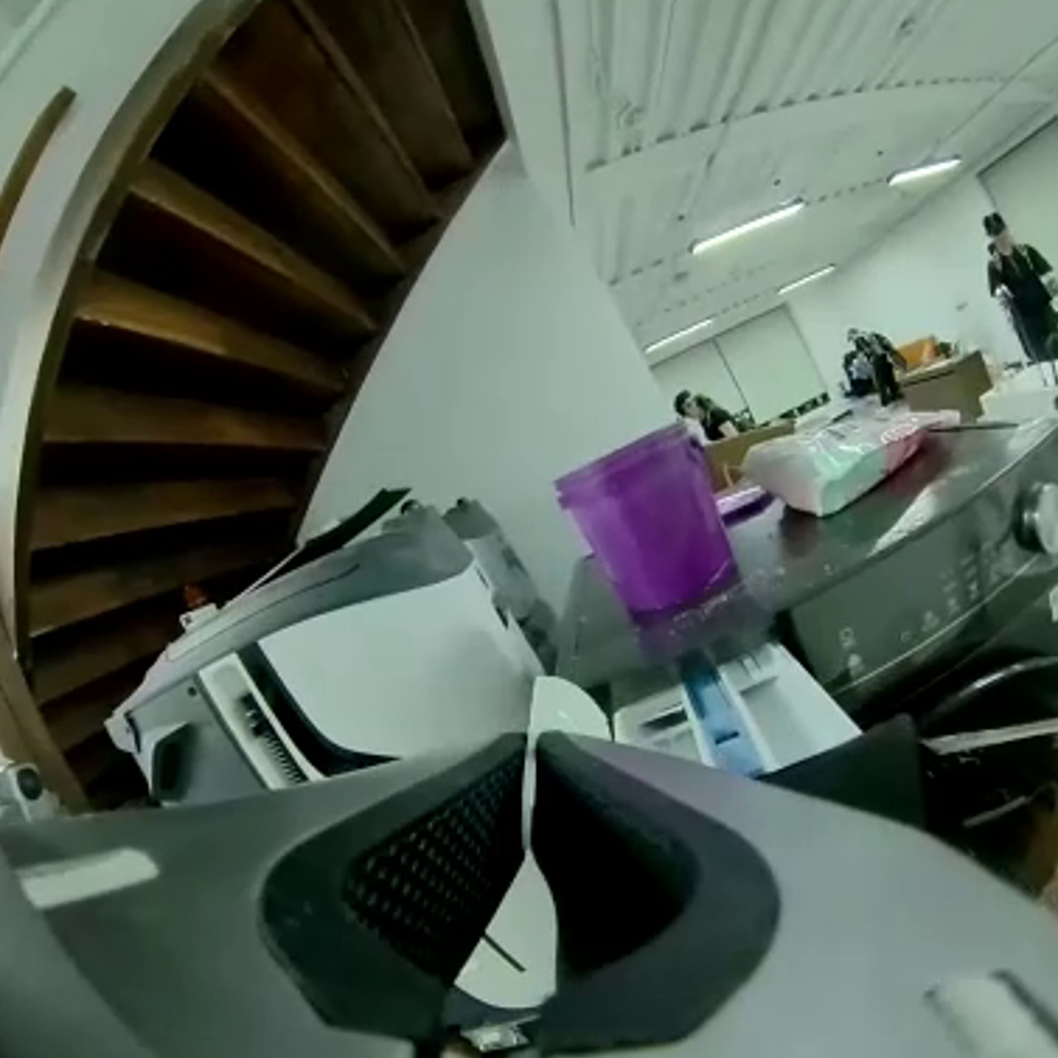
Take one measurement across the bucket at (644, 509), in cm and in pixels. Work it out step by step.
Physical size ≈ 13.2 cm
Edges: (596, 554), (711, 497)
Size in the image = √((711 - 596)² + (554 - 497)²) = 128 px
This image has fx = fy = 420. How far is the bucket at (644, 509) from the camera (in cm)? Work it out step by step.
Depth = focal length × physical size / size in the image = 420 × 13.2 / 128 = 43.3 cm
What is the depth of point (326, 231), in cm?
112.0
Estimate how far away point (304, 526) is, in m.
1.786
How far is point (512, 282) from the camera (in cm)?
162.6
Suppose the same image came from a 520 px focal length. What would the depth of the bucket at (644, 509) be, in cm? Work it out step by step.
Depth = focal length × physical size / size in the image = 520 × 13.2 / 128 = 53.6 cm
